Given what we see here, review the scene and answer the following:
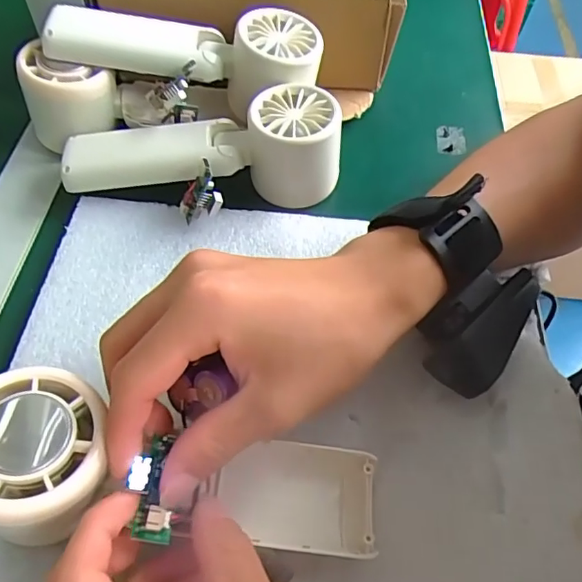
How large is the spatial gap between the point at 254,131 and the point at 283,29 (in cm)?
7.9

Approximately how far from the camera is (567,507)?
9.35 inches

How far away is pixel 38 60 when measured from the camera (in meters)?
0.323

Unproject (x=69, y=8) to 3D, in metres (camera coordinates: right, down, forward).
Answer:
(-0.135, -0.173, 0.328)

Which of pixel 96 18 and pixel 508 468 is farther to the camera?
pixel 96 18

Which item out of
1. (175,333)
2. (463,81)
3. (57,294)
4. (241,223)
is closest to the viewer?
(175,333)

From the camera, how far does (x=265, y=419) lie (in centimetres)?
19.5

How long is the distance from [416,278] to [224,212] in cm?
14.2

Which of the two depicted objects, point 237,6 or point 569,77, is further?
point 569,77

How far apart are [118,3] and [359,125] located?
181 millimetres

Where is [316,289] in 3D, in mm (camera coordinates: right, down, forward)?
(10, -1, 205)

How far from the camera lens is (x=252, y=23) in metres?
0.328

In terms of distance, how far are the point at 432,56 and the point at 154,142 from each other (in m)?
0.255

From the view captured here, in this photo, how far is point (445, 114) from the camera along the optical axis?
39.6 centimetres

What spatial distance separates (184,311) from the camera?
18.3 cm

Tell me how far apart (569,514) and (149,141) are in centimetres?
29.5

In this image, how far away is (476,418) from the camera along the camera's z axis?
10.23 inches

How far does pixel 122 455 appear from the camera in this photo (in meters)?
0.192

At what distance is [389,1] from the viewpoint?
349 mm

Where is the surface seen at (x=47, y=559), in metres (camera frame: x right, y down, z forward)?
(-0.099, 0.110, 0.219)

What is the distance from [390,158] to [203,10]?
6.28 inches

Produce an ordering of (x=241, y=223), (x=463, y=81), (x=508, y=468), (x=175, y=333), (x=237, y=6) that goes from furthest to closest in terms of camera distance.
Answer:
(x=463, y=81) → (x=237, y=6) → (x=241, y=223) → (x=508, y=468) → (x=175, y=333)

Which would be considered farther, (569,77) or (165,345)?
(569,77)
